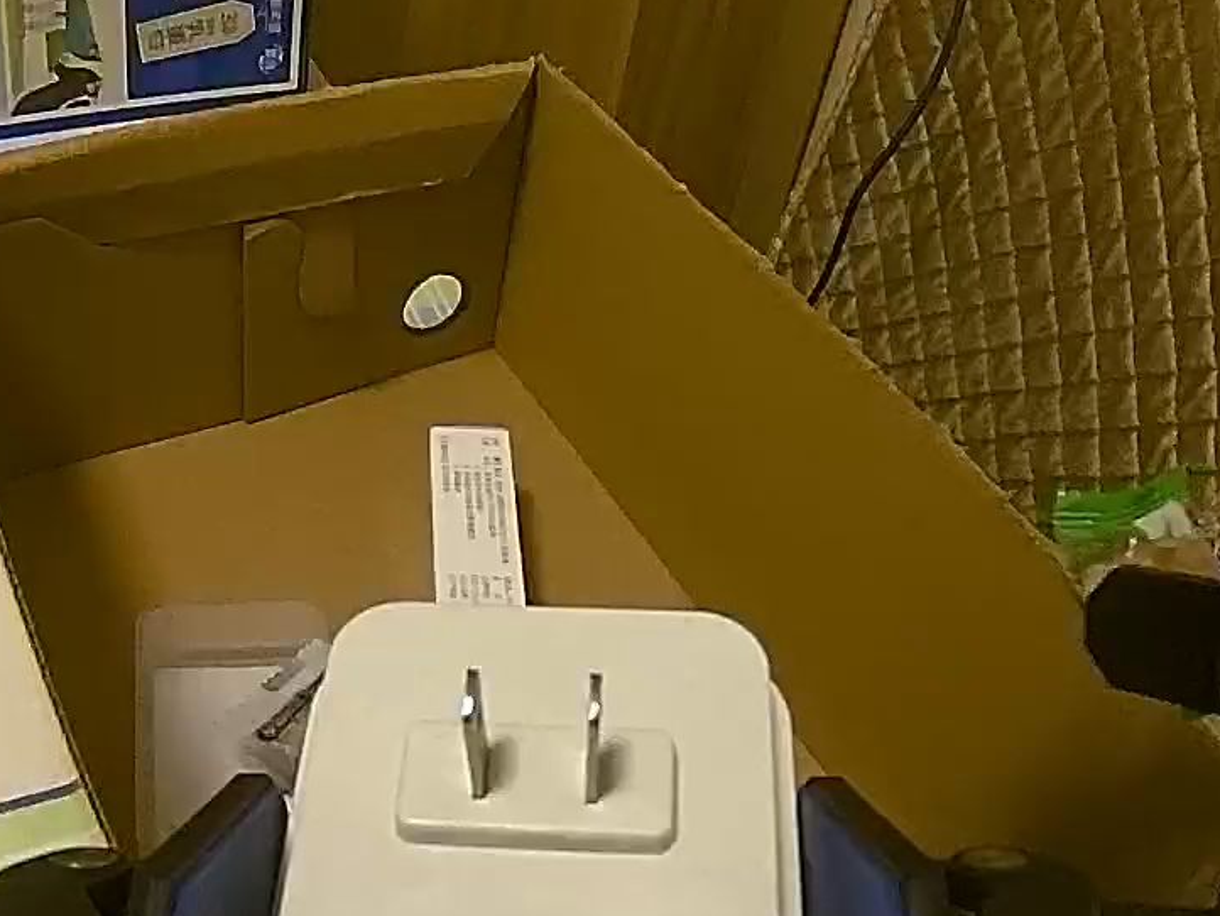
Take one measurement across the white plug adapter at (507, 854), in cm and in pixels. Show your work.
Real size ≈ 5.5 cm
Edge pixels: (284, 841), (799, 873)
Size in the image = sqrt((799 - 284)^2 + (873 - 841)^2) = 516 px
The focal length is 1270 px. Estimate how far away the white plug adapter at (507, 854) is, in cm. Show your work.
Distance = focal length * real size / size in the image = 1270 * 5.5 / 516 = 13.5 cm
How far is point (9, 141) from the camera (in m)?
0.563
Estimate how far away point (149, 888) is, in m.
0.103
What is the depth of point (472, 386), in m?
0.484
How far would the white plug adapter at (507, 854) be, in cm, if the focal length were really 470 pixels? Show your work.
Distance = focal length * real size / size in the image = 470 * 5.5 / 516 = 5.0 cm
